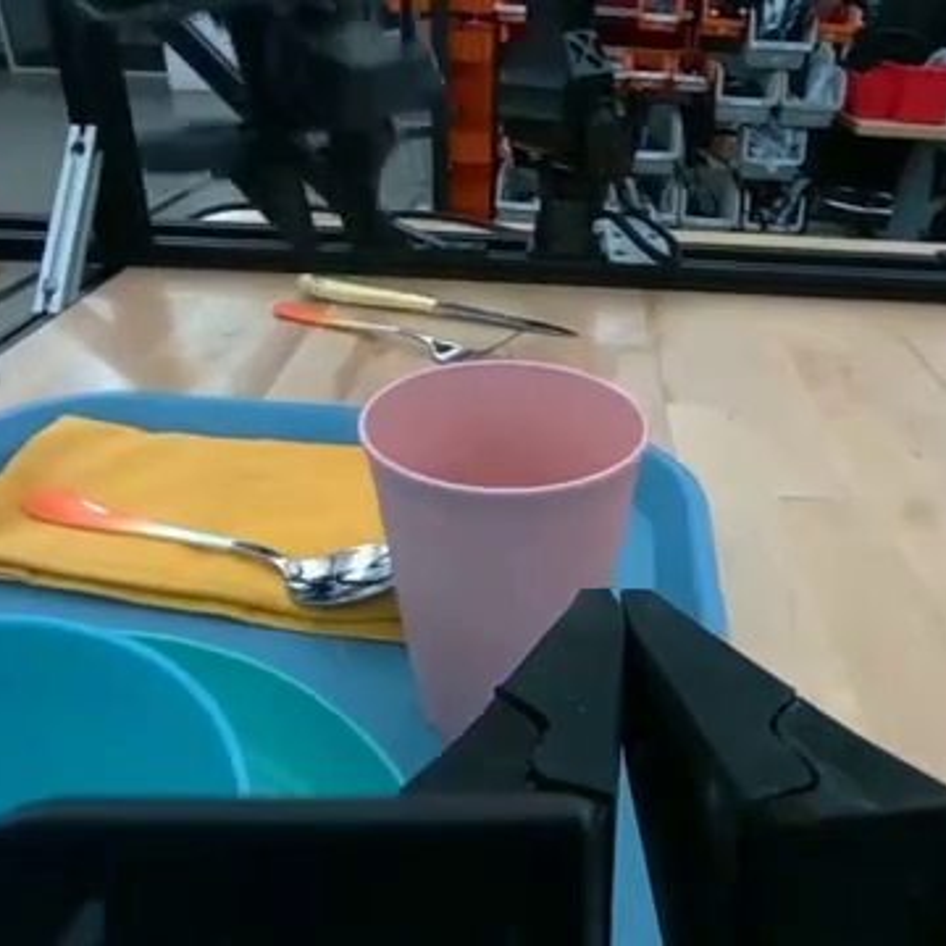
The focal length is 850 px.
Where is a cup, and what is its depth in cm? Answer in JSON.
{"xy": [505, 442], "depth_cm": 27.0}
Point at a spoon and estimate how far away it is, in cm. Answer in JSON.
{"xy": [335, 579], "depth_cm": 32.0}
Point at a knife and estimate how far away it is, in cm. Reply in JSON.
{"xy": [319, 287], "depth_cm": 60.4}
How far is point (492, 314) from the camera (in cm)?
58.7
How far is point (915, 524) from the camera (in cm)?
39.0
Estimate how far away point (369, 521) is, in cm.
36.3
